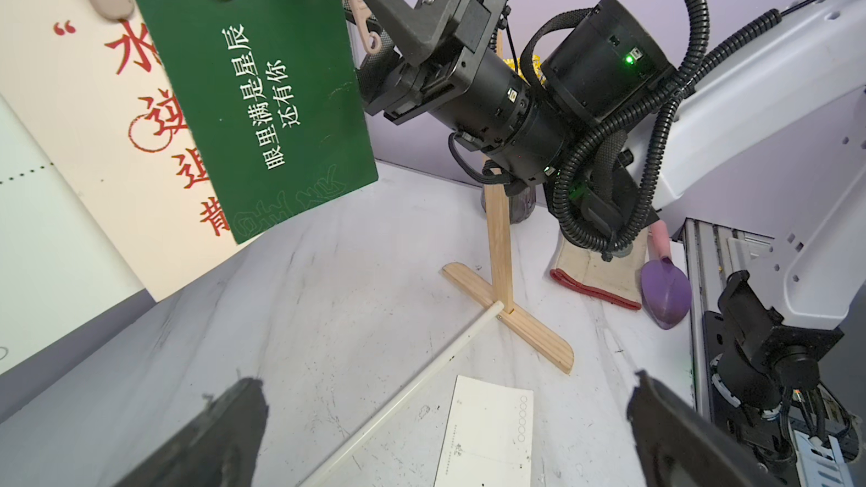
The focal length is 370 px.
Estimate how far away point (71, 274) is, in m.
0.169
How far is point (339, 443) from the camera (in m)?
0.398
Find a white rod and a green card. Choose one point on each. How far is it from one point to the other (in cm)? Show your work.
White rod: at (354, 443), depth ~ 39.3 cm
Green card: at (255, 53), depth ~ 20.0 cm
Gap in the image plane ~ 32.1 cm
Depth gap = 39.3 - 20.0 = 19.3 cm
Distance = sqrt(gap in the image plane**2 + depth gap**2) = sqrt(32.1**2 + 19.3**2) = 37.5 cm
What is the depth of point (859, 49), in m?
0.215
